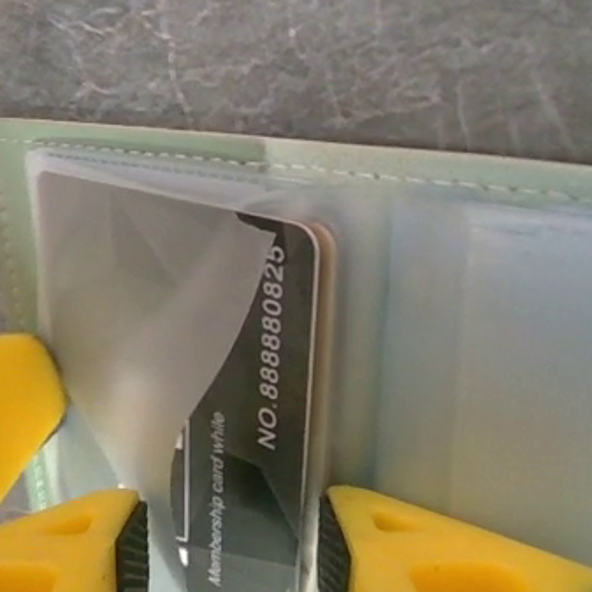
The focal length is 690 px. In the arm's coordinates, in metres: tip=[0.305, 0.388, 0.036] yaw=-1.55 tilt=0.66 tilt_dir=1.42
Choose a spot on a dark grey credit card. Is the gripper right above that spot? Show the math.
Dark grey credit card: pixel (266, 371)
Going straight down, the gripper lands at: (266, 485)
Error right in the picture ≈ -0.001 m
Error up in the picture ≈ 0.018 m
Picture right, in the arm's axes = (cos(yaw), sin(yaw)) = (cos(-1.55), sin(-1.55)) = (0.021, -1.000)
Picture up, in the arm's axes = (-sin(yaw), cos(yaw)) = (1.000, 0.021)
Move = error right × picture right + error up × picture up = -0.001 × (0.021, -1.000) + 0.018 × (1.000, 0.021) = (0.018, 0.001) m
Goal = tip + move = (0.305, 0.388) + (0.018, 0.001) = (0.323, 0.389) m
Distance to move = √(0.018² + 0.001²) = 0.018 m
Lined up (within 0.02 m)? 0.018 < 0.02, so yes
